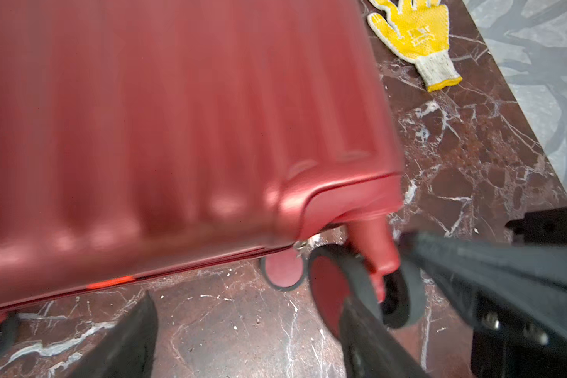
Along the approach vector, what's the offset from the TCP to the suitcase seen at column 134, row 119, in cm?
Approximately 5.6 centimeters.
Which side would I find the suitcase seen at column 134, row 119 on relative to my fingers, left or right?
Left.
